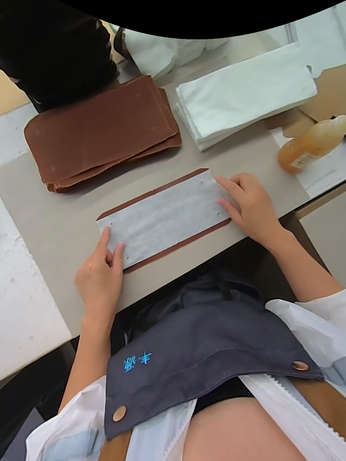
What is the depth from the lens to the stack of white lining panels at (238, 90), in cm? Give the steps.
Edge pixels: (182, 122), (306, 63)
True size parallel to the image plane: about 28.1 cm
Size in the image = sqrt((306 - 182)^2 + (122 - 63)^2) = 137 px
Focal length: about 190 px
Distance = focal length * true size / size in the image = 190 * 28.1 / 137 = 39.0 cm
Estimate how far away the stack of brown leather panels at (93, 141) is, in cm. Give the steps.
Edge pixels: (33, 159), (170, 107)
True size parallel to the image plane: about 28.9 cm
Size in the image = sqrt((170 - 33)^2 + (159 - 107)^2) = 147 px
Distance = focal length * true size / size in the image = 190 * 28.9 / 147 = 37.4 cm
